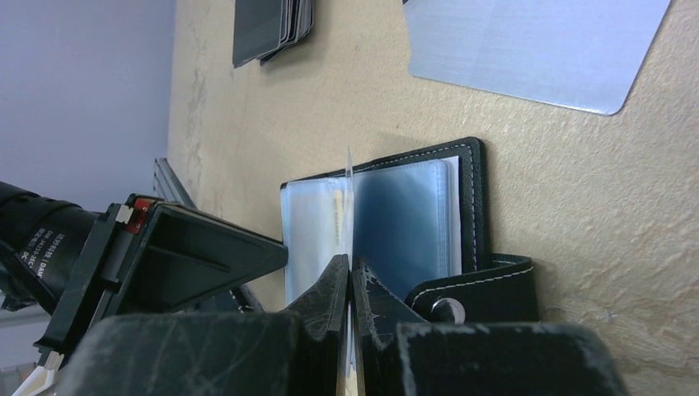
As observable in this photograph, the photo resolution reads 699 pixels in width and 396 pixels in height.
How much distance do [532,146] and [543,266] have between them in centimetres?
3.8

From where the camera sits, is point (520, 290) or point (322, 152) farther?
point (322, 152)

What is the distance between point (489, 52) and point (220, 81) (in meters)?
0.334

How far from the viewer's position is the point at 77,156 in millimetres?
630

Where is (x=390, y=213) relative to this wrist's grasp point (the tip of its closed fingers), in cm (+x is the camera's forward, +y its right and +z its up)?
(0.9, 1.7, 2.2)

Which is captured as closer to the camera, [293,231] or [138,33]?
[293,231]

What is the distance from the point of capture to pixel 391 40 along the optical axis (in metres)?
0.167

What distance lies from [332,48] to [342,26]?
0.013 m

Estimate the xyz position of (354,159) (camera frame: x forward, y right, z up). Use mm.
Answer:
(191, -1, 23)

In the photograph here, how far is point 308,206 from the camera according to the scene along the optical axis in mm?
202

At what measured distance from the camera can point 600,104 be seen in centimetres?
9.8

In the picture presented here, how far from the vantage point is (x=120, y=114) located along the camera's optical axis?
64.2cm

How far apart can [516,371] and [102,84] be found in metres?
0.766

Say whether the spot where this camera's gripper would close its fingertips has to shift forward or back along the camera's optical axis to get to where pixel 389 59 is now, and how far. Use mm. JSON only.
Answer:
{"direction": "forward", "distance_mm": 20}

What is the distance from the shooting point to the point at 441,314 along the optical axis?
0.104m

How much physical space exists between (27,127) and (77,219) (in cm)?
54.2

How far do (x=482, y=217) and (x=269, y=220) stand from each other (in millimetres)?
194

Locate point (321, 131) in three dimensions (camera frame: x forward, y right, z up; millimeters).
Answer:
(217, -21, 43)

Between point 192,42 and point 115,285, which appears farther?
point 192,42

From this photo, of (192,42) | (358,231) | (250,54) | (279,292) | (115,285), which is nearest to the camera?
(358,231)

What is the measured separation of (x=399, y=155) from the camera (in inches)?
6.24

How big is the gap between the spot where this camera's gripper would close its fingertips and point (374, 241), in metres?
0.021

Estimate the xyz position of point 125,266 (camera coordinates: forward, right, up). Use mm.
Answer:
(196, -127, -35)

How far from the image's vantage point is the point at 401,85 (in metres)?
0.162

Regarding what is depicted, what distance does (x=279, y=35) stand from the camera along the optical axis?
0.207 m

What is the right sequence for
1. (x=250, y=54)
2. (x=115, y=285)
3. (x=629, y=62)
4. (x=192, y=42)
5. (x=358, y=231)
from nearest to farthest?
(x=629, y=62)
(x=358, y=231)
(x=115, y=285)
(x=250, y=54)
(x=192, y=42)

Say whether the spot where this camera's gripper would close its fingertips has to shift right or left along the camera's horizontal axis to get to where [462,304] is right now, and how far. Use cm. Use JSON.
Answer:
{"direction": "right", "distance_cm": 3.3}
